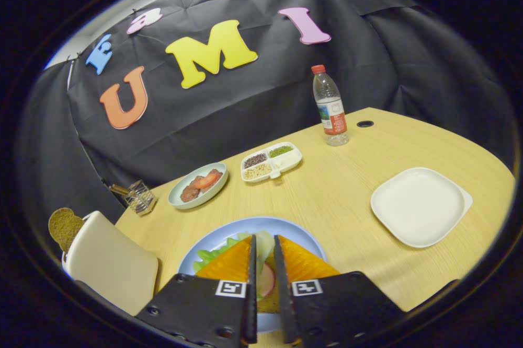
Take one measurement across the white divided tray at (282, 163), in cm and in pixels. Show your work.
True size ≈ 16.9 cm
Opposite edges: (241, 174), (300, 151)
Size in pixels = √((300 − 241)² + (174 − 151)²) = 63 px
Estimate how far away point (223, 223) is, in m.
0.29
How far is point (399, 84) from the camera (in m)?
0.66
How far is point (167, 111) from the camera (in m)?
0.61
